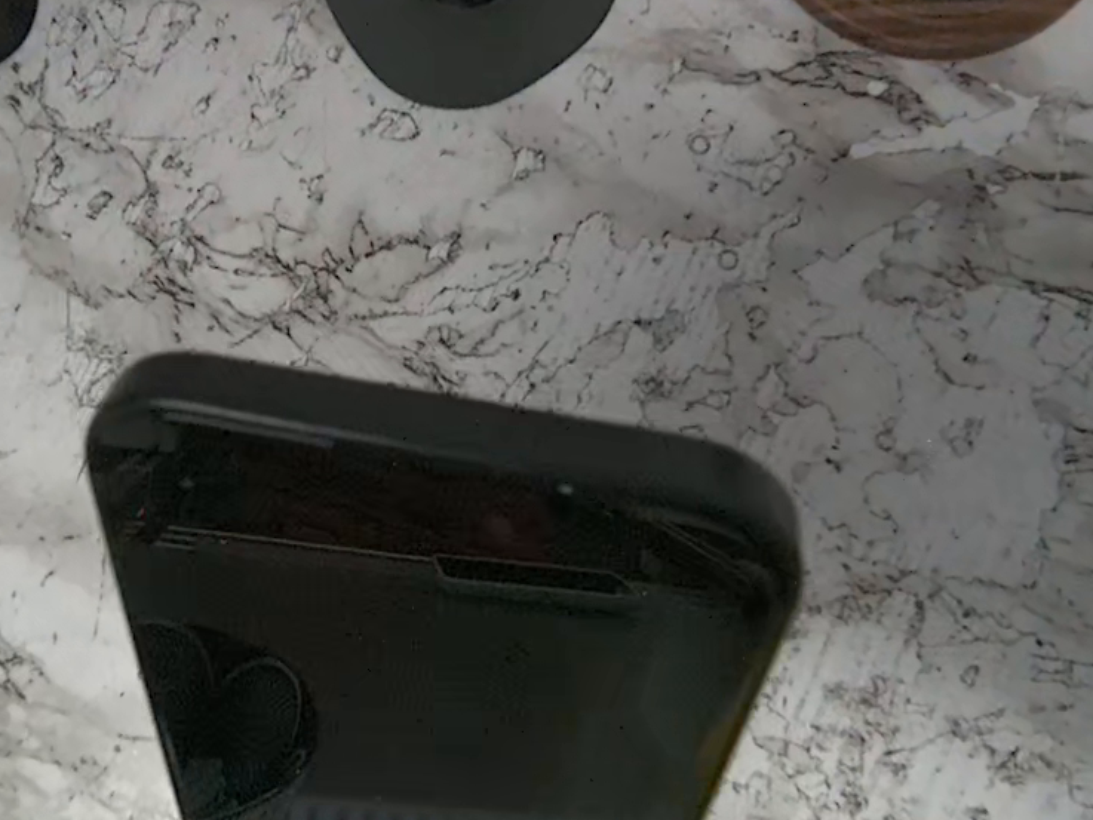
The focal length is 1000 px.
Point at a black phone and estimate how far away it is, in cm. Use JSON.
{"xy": [459, 608], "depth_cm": 10.8}
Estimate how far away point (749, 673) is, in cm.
10.6
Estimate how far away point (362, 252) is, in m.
0.282
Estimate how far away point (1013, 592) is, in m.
0.244
